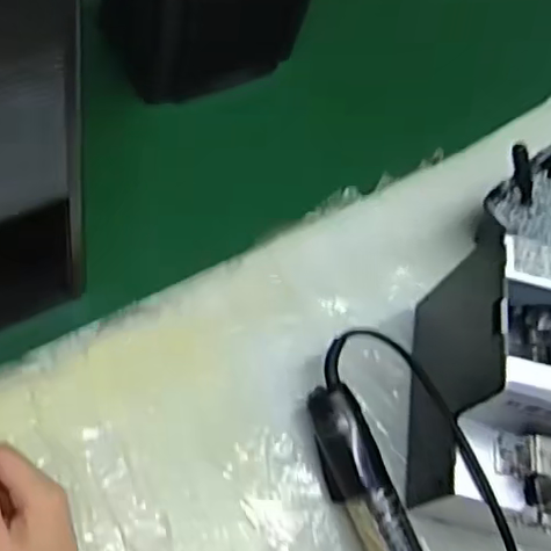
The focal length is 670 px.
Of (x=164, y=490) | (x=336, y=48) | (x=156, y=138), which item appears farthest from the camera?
(x=156, y=138)

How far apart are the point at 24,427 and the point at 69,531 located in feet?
0.345

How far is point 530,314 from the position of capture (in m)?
0.564

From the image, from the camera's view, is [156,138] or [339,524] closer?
[339,524]

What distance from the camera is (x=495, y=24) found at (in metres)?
1.916

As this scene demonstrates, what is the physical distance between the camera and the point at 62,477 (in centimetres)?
48.9

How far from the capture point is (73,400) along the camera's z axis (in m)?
0.518

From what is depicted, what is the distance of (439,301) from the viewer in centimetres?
58.4

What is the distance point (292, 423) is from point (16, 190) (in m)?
0.288

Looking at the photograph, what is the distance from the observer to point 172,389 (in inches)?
21.29

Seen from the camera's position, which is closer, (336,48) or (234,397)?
(234,397)

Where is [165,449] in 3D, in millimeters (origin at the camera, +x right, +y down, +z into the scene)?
(-90, 137, 523)

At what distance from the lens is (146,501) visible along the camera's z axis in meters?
0.500

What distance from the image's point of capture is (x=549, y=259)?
517mm

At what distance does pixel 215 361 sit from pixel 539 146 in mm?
395

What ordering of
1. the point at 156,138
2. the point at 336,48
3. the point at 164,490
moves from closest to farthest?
the point at 164,490
the point at 336,48
the point at 156,138

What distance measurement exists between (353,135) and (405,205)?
9.0 cm

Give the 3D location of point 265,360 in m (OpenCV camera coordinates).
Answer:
(-0.013, 0.071, 0.572)

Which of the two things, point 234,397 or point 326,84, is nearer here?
point 234,397

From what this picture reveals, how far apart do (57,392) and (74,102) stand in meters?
0.248

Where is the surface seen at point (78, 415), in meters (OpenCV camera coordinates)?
(-0.159, 0.112, 0.514)

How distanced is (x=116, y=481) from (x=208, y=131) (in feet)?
1.356

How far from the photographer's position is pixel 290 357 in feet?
1.901
